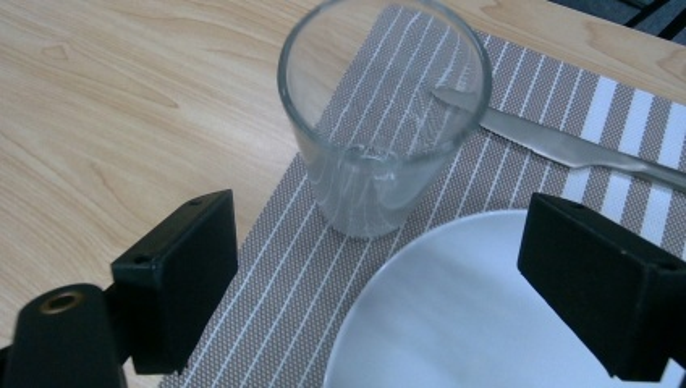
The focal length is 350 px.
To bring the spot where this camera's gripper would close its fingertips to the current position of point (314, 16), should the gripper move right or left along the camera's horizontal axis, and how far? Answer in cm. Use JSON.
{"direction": "left", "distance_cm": 1.8}

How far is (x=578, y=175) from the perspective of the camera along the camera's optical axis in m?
0.207

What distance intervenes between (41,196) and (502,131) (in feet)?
0.920

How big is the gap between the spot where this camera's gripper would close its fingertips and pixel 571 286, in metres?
0.056

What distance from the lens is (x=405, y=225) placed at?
0.652 ft

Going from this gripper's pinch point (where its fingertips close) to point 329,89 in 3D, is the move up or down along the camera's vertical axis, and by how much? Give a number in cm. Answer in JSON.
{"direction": "up", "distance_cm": 5.2}

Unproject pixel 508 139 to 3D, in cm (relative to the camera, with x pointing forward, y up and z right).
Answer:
(21.2, 3.3, 10.1)

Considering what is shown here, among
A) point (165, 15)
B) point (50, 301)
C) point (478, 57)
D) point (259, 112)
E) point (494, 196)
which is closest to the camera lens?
point (50, 301)

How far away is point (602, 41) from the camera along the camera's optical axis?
238 mm

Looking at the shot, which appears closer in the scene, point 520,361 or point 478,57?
point 478,57

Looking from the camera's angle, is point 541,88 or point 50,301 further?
point 541,88

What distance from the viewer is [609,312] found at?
70 millimetres

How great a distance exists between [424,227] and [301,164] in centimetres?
8.1

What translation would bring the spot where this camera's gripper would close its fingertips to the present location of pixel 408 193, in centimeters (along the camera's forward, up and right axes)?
(1.3, 0.9, 1.5)

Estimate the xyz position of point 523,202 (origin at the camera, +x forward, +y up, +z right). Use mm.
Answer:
(202, -5, 105)

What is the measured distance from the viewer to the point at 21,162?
21.7 cm

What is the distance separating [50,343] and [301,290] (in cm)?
14.1

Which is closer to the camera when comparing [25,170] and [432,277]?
[432,277]

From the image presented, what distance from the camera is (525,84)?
0.228 meters

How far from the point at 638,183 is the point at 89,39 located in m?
0.370

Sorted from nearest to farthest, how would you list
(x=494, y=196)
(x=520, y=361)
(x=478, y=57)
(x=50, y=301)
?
1. (x=50, y=301)
2. (x=478, y=57)
3. (x=520, y=361)
4. (x=494, y=196)

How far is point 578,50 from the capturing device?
23.6 cm

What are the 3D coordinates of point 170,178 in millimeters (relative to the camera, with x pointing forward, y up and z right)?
(211, 10, -103)

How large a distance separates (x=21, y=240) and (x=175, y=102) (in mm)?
118

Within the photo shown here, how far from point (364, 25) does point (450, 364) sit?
15.8 cm

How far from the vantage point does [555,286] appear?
8.4cm

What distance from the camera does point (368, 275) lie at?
0.624ft
